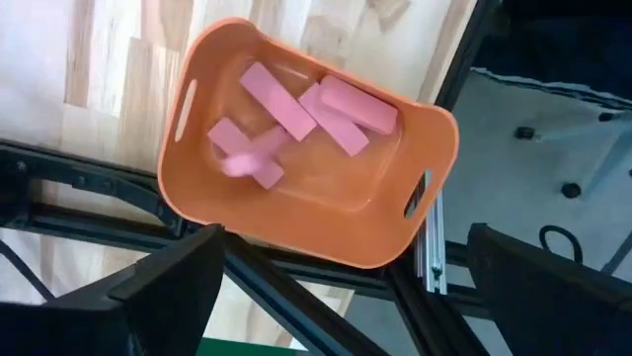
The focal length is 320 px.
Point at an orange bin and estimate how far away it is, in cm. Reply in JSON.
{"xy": [425, 138], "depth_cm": 27.7}
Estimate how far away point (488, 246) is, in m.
0.092
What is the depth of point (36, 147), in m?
0.275
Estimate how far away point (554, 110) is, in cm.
113.8
